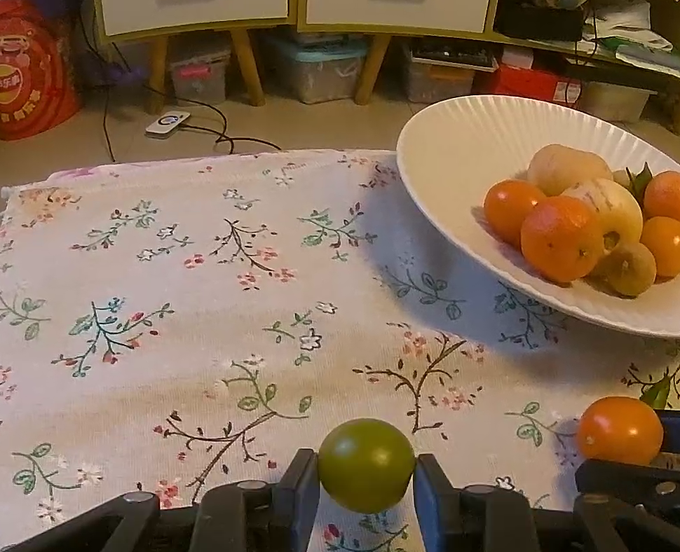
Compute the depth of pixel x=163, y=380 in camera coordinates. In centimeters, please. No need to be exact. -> Roughly 20 cm.
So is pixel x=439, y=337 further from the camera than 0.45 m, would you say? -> No.
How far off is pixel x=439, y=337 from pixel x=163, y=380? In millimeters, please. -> Close to 115 mm.
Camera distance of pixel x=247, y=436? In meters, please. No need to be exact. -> Roughly 0.19 m.
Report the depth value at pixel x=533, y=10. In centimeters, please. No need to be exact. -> It's roughly 93 cm from the lens.
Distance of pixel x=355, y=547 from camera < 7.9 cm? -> No.
